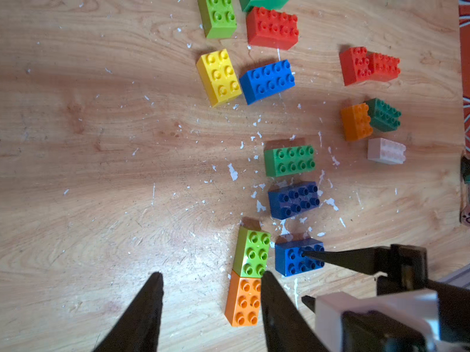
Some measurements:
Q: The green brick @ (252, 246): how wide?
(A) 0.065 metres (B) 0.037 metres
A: B
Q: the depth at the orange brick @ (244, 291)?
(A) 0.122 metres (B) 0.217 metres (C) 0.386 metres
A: B
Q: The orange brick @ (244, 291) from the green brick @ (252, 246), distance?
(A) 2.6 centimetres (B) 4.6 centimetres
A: B
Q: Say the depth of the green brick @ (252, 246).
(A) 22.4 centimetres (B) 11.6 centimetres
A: A
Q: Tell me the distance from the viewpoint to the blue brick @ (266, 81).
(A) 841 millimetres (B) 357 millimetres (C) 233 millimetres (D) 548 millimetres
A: C
